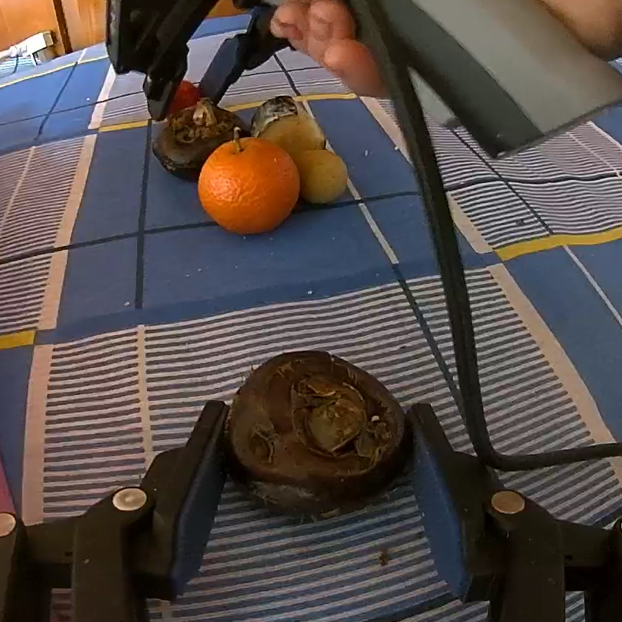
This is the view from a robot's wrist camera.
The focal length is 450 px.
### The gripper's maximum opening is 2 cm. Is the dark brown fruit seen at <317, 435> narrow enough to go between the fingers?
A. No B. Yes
A

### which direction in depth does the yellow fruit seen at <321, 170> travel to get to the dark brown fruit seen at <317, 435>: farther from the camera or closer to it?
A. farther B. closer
B

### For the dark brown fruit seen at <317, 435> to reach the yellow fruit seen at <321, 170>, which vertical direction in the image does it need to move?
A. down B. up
B

